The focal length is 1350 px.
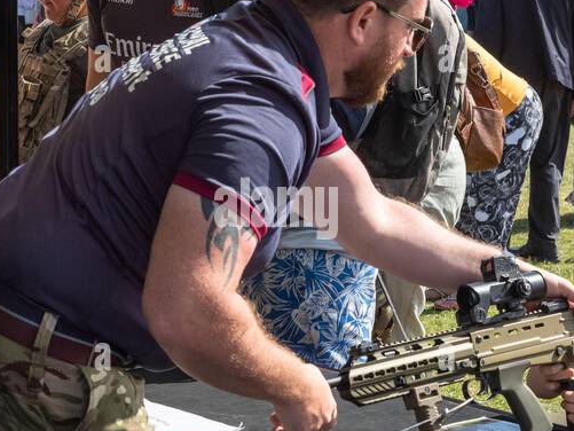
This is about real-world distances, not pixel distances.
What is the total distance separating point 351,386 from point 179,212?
1.44 ft

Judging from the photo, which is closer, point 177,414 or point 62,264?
point 62,264

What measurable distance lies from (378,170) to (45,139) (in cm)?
150

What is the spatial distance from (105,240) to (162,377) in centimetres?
120

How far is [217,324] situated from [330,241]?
127 cm

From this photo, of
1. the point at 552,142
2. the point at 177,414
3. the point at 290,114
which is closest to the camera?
the point at 290,114

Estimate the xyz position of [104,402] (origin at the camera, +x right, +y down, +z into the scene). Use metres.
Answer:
(-0.28, 0.29, 2.07)

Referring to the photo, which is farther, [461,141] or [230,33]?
[461,141]

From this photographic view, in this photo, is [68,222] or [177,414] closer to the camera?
[68,222]

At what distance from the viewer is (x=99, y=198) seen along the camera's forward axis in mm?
2014

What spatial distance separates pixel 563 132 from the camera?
8.00 m

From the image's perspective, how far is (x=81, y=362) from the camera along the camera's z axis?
206 cm

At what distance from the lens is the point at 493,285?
89.4 inches

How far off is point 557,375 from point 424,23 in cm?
69

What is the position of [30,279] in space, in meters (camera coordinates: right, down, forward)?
(-0.39, 0.10, 2.07)

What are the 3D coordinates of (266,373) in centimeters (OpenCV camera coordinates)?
(-3, 23, 195)

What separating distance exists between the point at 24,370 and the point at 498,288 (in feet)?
2.62

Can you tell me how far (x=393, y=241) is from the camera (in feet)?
8.36

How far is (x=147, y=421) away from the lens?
2.18m

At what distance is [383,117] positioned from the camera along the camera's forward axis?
11.5ft

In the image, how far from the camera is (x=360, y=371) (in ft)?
6.88

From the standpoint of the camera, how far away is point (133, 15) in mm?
3847

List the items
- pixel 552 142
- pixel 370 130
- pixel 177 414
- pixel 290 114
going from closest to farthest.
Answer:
pixel 290 114 → pixel 177 414 → pixel 370 130 → pixel 552 142
